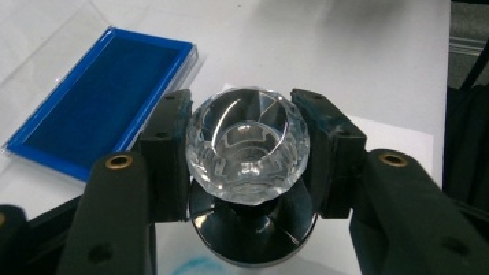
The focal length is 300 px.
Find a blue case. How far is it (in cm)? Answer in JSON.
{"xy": [84, 125], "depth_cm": 20.9}
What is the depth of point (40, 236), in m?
0.068
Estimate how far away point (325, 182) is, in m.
0.085
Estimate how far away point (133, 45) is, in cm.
25.0
